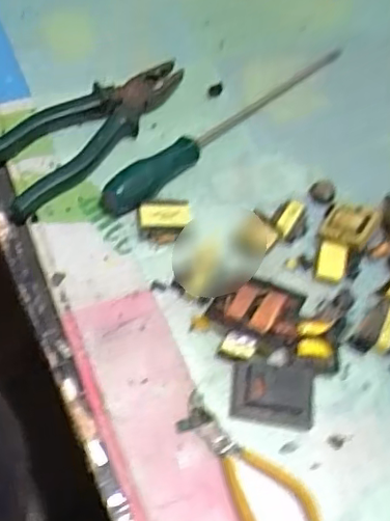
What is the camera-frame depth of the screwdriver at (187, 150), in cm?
55.8
